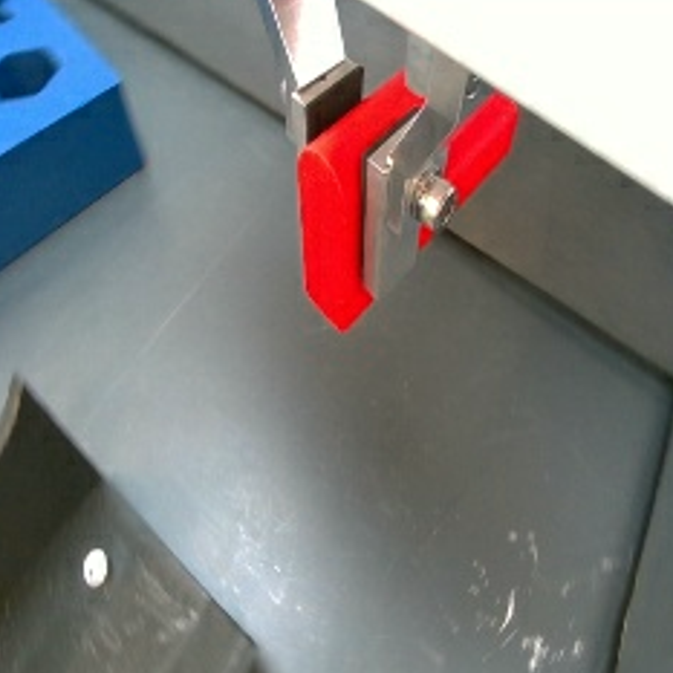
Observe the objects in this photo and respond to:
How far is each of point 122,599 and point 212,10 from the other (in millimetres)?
311

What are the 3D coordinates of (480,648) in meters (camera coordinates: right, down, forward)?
(0.062, 0.100, 0.194)

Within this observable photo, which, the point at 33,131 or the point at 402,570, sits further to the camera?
the point at 33,131

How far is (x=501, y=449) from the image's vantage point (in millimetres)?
231

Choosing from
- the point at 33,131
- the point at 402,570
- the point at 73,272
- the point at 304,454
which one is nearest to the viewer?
the point at 402,570

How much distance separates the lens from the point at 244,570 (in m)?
0.204

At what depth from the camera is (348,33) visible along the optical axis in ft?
0.971

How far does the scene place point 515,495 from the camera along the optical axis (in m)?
0.221

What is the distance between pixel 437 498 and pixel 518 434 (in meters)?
0.052

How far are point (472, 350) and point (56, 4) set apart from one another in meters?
0.424

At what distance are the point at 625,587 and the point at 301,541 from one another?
14.8 centimetres

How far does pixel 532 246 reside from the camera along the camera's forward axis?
0.860ft

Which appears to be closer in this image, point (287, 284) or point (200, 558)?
point (200, 558)

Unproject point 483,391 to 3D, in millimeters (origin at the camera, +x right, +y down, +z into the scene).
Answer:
(80, 22, 245)

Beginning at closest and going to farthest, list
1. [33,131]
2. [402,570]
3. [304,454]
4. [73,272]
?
1. [402,570]
2. [304,454]
3. [33,131]
4. [73,272]

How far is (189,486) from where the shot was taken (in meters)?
0.220

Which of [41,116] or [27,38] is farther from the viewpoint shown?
[27,38]

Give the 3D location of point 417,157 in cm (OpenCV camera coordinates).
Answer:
(1.9, -3.2, 10.8)

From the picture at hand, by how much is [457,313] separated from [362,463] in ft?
0.299

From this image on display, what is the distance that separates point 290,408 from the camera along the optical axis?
23.8cm

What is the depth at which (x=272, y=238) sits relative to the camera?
0.287 m

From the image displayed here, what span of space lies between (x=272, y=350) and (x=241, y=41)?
193mm

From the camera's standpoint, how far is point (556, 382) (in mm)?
247
